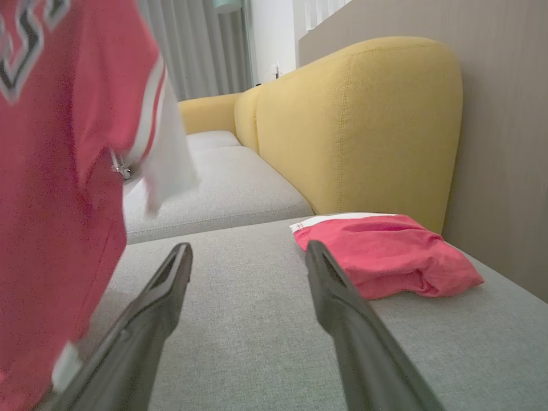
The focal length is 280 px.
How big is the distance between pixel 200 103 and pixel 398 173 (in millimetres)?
2413

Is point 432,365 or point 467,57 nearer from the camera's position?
point 432,365

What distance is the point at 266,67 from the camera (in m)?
2.64

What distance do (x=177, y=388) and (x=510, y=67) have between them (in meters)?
0.74

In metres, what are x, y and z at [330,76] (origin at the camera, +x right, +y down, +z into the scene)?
(0.119, -0.278, 0.645)

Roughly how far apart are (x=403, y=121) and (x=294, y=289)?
0.48 meters

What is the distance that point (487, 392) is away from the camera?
0.662ft

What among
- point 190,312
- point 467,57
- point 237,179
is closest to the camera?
point 190,312

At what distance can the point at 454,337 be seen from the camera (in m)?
0.25

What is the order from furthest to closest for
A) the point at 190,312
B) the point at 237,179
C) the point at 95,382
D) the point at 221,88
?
the point at 221,88, the point at 237,179, the point at 190,312, the point at 95,382

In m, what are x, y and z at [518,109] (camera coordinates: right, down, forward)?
(0.446, -0.176, 0.558)

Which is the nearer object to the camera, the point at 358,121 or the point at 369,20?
the point at 358,121

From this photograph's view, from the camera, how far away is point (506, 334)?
0.824ft

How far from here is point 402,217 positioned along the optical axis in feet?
1.31

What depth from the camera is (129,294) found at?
0.30 meters

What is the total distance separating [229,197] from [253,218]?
97mm

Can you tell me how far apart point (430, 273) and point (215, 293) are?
8.60 inches

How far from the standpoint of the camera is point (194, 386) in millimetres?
202

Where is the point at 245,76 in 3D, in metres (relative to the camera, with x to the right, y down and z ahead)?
(-0.358, -1.558, 3.499)

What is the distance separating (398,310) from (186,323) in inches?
8.12

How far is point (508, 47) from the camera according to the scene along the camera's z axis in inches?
22.11

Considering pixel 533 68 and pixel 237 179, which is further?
pixel 237 179

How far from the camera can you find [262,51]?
264.8 cm
